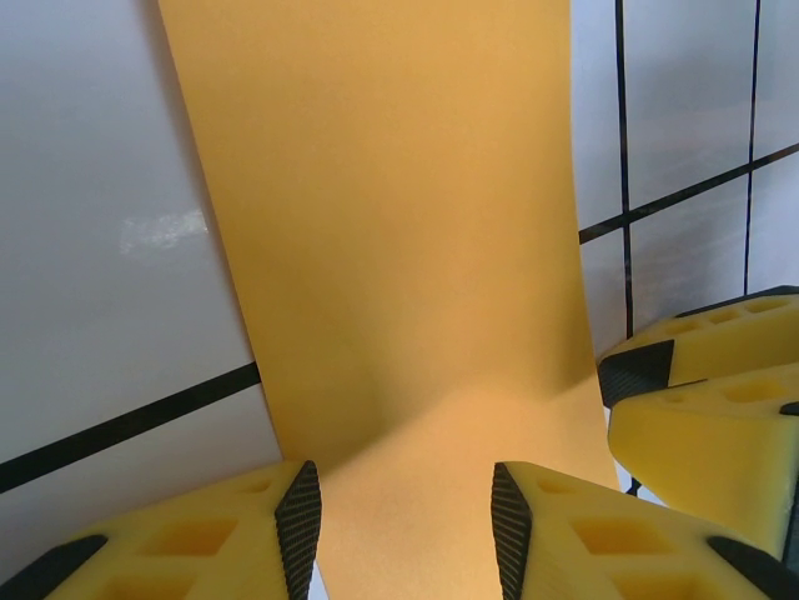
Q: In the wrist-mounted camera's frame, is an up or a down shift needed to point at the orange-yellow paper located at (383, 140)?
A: up
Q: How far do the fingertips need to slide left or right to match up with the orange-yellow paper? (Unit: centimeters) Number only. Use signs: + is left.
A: +0.4
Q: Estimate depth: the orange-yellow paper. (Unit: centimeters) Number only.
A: 9.4
